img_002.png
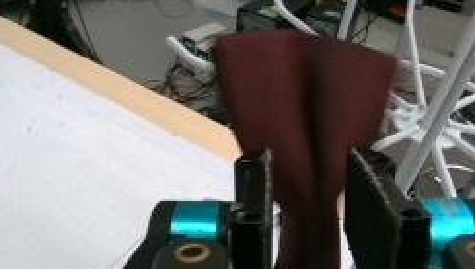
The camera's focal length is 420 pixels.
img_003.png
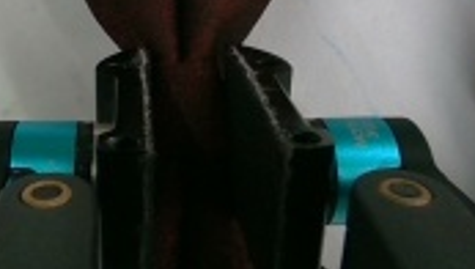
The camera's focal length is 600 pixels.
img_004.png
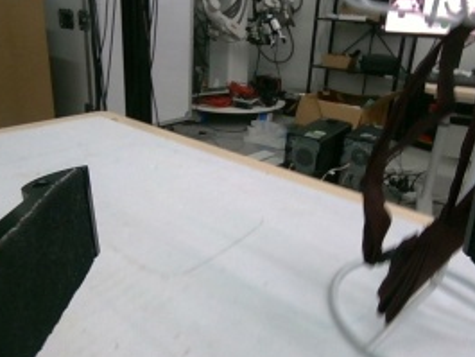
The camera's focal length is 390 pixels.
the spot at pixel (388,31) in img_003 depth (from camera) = 14.7 cm
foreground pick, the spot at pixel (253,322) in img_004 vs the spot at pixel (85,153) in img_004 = the spot at pixel (253,322) in img_004
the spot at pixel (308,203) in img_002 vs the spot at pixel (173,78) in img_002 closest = the spot at pixel (308,203) in img_002
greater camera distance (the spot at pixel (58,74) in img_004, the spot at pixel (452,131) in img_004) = the spot at pixel (58,74) in img_004
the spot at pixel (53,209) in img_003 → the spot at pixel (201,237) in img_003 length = 3.8 cm
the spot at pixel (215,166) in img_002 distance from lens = 43.7 cm
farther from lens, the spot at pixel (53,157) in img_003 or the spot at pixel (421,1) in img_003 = the spot at pixel (421,1) in img_003
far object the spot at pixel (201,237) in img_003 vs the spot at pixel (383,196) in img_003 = the spot at pixel (201,237) in img_003
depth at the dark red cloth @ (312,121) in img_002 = 10.9 cm
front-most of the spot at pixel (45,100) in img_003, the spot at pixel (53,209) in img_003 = the spot at pixel (53,209) in img_003
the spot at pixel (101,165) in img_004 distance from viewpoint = 51.7 cm
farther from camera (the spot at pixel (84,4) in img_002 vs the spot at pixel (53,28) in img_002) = the spot at pixel (84,4) in img_002
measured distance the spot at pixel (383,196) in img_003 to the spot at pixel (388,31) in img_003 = 8.2 cm
